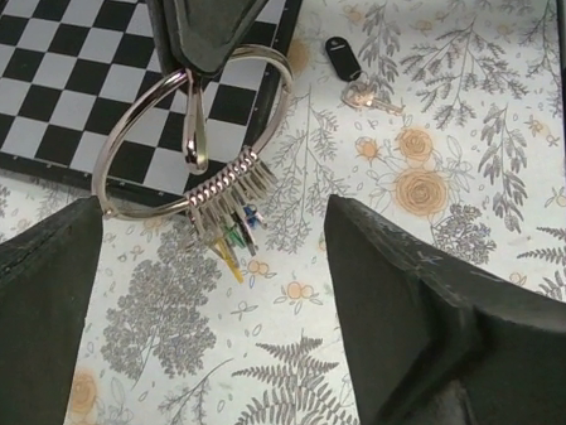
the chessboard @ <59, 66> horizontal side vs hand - Left.
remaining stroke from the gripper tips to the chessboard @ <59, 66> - 12.1 in.
